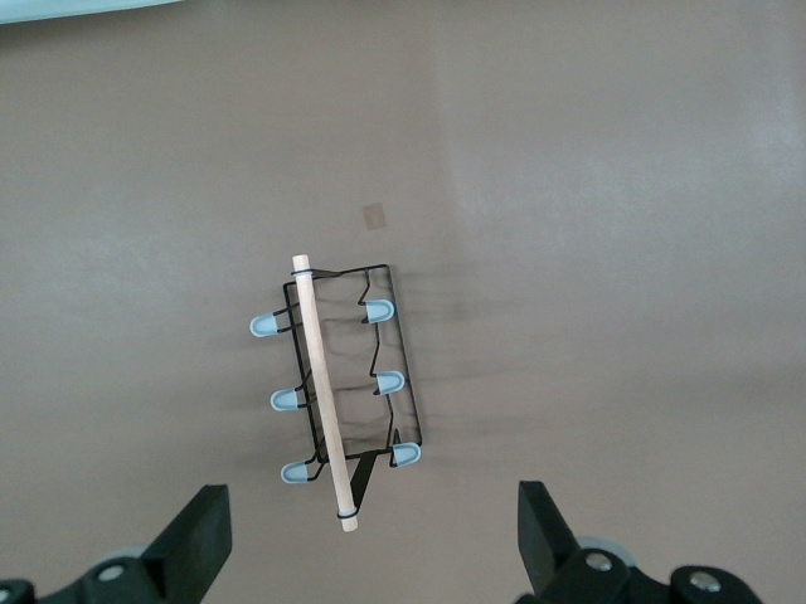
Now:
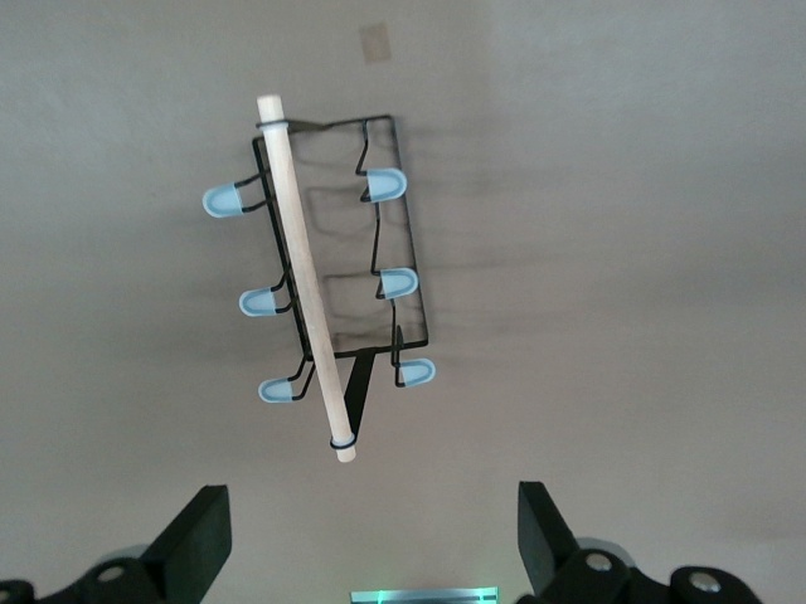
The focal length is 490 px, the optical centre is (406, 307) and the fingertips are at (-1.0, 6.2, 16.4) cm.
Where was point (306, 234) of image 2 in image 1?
[322, 346]
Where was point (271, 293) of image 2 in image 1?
[294, 392]
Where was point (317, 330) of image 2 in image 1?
[329, 417]
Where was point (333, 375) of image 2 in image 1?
[340, 455]
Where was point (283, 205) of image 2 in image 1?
[307, 325]
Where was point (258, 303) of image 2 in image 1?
[285, 401]
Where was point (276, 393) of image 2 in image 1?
[295, 475]
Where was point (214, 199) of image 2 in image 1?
[258, 324]
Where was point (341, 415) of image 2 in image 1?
[346, 489]
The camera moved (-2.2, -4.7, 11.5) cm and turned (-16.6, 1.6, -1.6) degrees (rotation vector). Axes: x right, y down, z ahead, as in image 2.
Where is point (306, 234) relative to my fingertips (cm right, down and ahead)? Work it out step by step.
In image 1: (322, 346)
Lens distortion: small
With the camera's turn undone = (322, 346) rotated by (16.6, -1.6, 1.6) degrees = (307, 200)
Shift in y = 200 - 234 = -34 px
Pixels from centre = 200 - 307 = -107 px
Depth = (focal length * move down - pixels from centre * move ahead) / shift = (490 * (-4.7) - (-107) * 11.5) / (-34) = (-2303 - (-1230.5)) / (-34) = -1072.5 / (-34) = 31.5 cm
Right of the camera = (x - centre x) * depth / focal length = (306 - 406) * 31.5 / 490 = -6.4 cm
Down from the camera = (y - centre y) * depth / focal length = (234 - 307) * 31.5 / 490 = -4.7 cm
Offset = (right, down, depth) - fingertips = (-6.4, -4.7, 31.5) - (-1.0, 6.2, 16.4) = (-5.4, -10.9, 15.1) cm
Between the fingers? no
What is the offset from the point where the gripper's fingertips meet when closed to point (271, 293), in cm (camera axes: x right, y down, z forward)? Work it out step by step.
In image 1: (294, 392)
Lens distortion: small
With the camera's turn undone = (294, 392) rotated by (16.6, -1.6, 1.6) degrees = (280, 246)
Shift in y = 246 - 293 = -47 px
Pixels from centre = 246 - 307 = -61 px
Depth = (focal length * move down - pixels from centre * move ahead) / shift = (490 * (-4.7) - (-61) * 11.5) / (-47) = (-2303 - (-701.5)) / (-47) = -1601.5 / (-47) = 34.1 cm
Right of the camera = (x - centre x) * depth / focal length = (271 - 406) * 34.1 / 490 = -9.4 cm
Down from the camera = (y - centre y) * depth / focal length = (293 - 307) * 34.1 / 490 = -1.0 cm
Offset = (right, down, depth) - fingertips = (-9.4, -1.0, 34.1) - (-1.0, 6.2, 16.4) = (-8.4, -7.2, 17.7) cm
Between the fingers? no
